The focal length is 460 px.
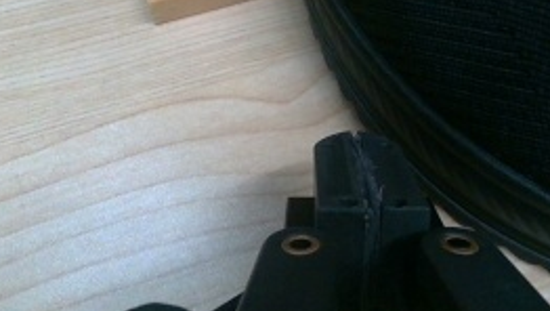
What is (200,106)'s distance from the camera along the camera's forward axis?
142 mm

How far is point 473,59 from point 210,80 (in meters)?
0.079

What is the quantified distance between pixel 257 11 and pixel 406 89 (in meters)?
0.068

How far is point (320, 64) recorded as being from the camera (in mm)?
147

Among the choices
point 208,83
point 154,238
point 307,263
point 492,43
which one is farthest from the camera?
point 208,83

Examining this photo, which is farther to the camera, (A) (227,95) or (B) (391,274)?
(A) (227,95)

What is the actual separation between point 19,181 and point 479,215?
127 mm

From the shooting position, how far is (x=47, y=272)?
122mm

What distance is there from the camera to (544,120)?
10.1 cm

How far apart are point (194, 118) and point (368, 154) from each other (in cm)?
6.5

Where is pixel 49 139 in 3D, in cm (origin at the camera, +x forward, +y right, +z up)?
(14.0, -6.6, 0.5)

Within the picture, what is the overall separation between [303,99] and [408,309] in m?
0.077

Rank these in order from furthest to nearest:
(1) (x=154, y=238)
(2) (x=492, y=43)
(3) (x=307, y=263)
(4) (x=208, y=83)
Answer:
1. (4) (x=208, y=83)
2. (1) (x=154, y=238)
3. (2) (x=492, y=43)
4. (3) (x=307, y=263)

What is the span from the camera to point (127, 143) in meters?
0.138

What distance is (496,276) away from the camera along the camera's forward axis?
64mm

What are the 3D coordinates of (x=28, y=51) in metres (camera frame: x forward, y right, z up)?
(0.156, -0.081, 0.034)

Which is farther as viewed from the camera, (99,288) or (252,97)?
(252,97)

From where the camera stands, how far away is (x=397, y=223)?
0.078m

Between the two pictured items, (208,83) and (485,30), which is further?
(208,83)

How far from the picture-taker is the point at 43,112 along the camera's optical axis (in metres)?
0.145

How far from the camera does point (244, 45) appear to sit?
0.152 m

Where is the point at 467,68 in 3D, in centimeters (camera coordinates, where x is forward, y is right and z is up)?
(10.7, 4.6, 2.1)

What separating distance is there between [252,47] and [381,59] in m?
0.049
